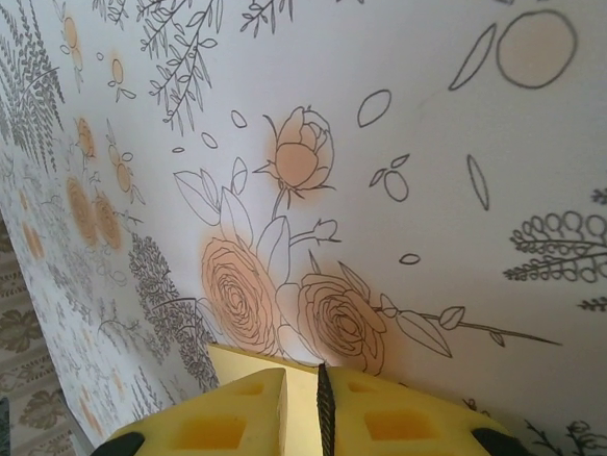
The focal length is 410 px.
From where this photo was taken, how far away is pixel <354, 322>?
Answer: 89 millimeters
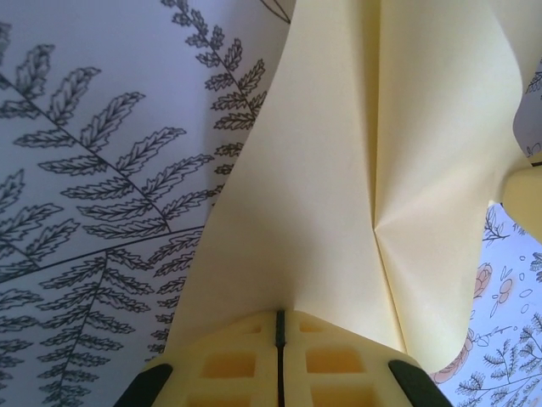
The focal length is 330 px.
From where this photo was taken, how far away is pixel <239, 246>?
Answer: 80 millimeters
